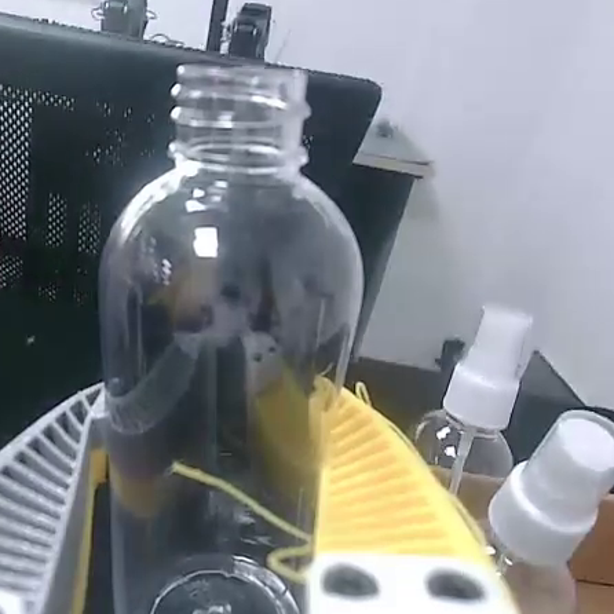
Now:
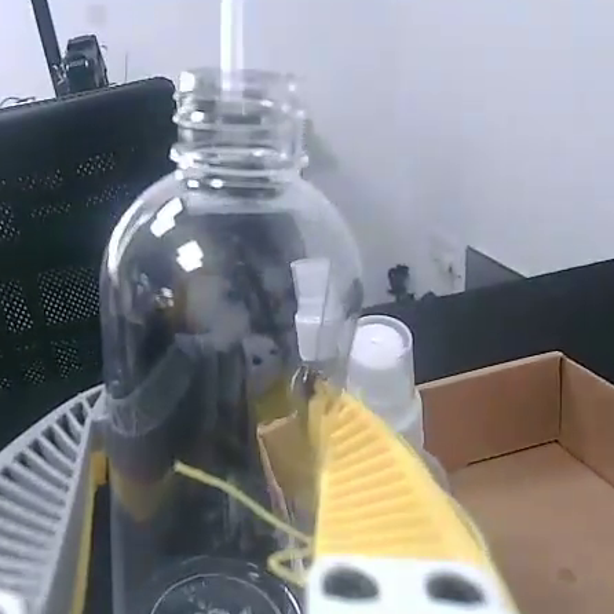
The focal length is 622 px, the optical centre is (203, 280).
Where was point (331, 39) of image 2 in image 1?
[488, 97]
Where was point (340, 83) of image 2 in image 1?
[479, 143]
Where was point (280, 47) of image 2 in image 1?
[434, 85]
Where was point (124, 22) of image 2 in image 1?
[296, 4]
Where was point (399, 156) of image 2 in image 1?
[506, 236]
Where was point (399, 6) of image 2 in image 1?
[571, 92]
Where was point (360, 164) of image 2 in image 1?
[463, 228]
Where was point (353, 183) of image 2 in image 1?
[448, 243]
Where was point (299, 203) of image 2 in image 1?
moved
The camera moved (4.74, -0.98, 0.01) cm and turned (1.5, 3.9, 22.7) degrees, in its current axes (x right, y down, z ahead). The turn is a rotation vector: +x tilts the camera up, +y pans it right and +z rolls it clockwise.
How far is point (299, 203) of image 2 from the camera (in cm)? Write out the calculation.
In image 1: it moved, so can't triangulate
Estimated depth ≈ 9.7 cm
